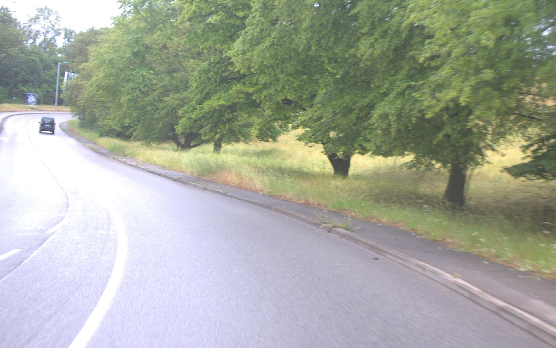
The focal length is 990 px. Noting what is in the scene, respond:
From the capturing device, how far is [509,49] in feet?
45.3

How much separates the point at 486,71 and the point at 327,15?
1110 centimetres

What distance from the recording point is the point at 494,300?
9.93 meters

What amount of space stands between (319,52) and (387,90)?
96.9 inches

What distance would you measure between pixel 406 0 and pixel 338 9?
2.62 meters

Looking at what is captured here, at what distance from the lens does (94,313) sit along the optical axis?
940 centimetres

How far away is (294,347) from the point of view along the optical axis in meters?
7.92

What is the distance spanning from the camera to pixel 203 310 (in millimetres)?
9683

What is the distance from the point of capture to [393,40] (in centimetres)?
2227

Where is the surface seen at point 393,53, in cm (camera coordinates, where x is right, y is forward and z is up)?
(265, 2246, 262)

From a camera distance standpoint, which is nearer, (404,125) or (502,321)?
(502,321)

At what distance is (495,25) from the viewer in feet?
45.3

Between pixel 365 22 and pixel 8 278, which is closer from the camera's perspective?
pixel 8 278

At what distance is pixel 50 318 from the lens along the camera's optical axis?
29.9 feet

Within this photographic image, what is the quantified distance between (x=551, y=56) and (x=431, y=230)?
13.8 ft

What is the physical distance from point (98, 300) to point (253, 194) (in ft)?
63.5

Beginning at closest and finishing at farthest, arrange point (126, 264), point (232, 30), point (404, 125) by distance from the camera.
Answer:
point (126, 264), point (404, 125), point (232, 30)

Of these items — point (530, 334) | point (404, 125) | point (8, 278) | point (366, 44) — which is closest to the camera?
point (530, 334)

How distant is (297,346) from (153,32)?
6343 cm

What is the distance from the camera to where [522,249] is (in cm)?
1330

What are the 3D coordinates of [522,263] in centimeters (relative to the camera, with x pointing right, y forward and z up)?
(327, 1316, -122)

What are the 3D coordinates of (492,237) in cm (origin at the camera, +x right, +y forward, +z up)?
(320, 1466, -99)
